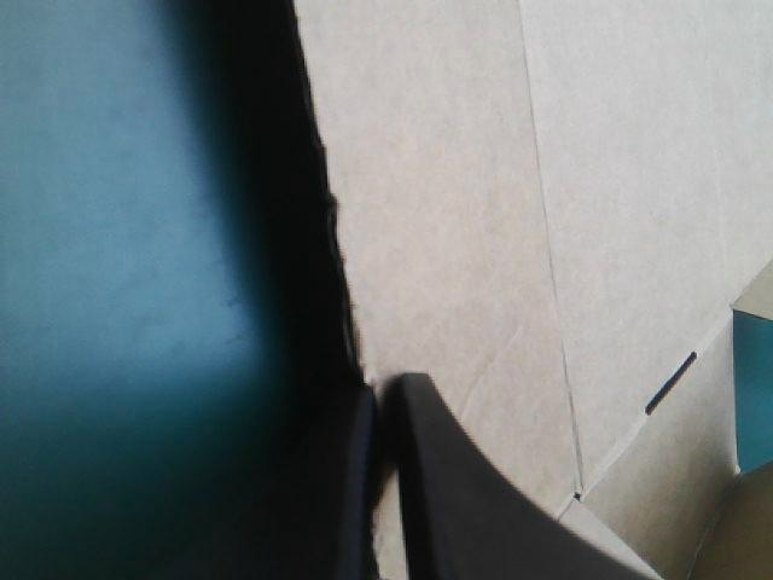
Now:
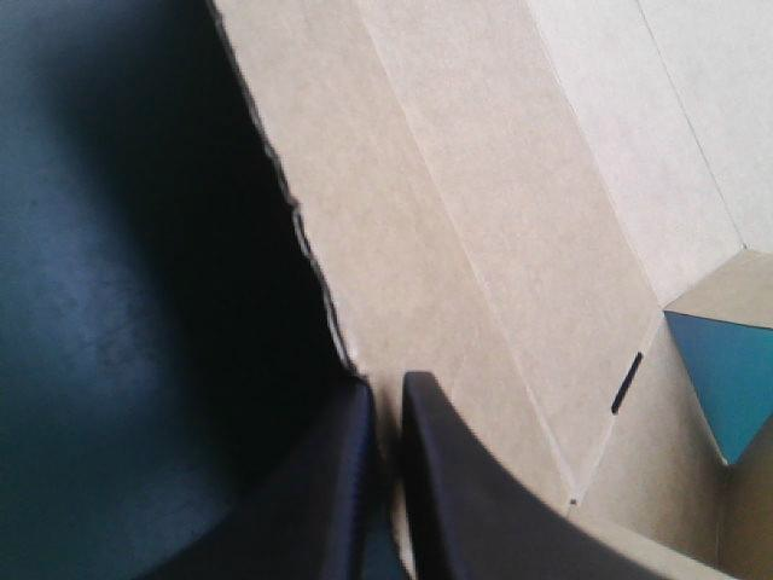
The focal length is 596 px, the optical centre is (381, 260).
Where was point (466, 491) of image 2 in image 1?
on the gripper
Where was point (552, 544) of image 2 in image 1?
on the gripper
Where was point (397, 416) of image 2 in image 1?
moved
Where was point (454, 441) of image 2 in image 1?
on the gripper
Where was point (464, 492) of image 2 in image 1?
on the gripper
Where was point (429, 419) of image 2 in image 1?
on the gripper
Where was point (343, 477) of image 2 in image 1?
on the gripper
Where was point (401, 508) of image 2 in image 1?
on the gripper
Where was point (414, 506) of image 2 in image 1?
on the gripper
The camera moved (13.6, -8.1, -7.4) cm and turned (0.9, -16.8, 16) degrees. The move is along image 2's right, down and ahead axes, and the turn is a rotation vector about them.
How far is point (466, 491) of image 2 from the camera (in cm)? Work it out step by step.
Match in image 1: it moves with the camera, so can't triangulate
Estimated depth ~ 7.6 cm
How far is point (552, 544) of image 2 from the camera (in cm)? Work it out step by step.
Match in image 1: it moves with the camera, so can't triangulate
Estimated depth ~ 6.3 cm
